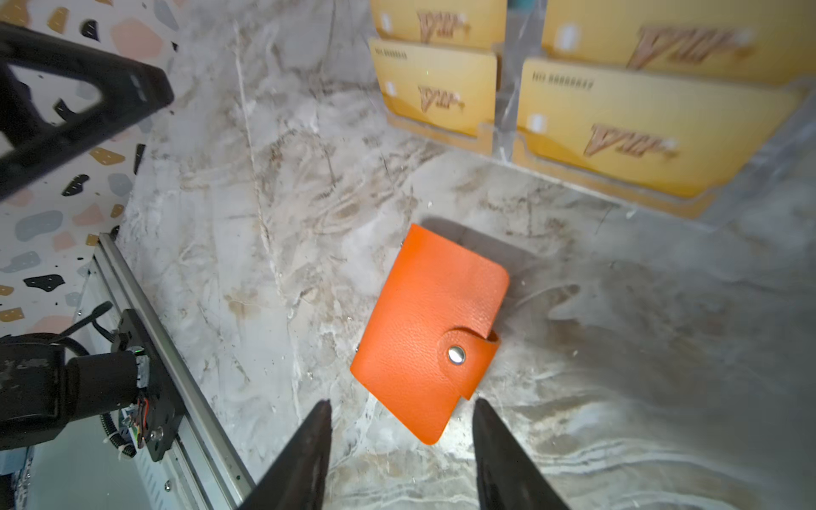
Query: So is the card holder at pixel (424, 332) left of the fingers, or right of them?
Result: right
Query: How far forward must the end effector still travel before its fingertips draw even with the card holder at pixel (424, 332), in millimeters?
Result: roughly 70 millimeters
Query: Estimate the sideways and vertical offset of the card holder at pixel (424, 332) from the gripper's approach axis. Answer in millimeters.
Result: 14 millimeters right, 29 millimeters down
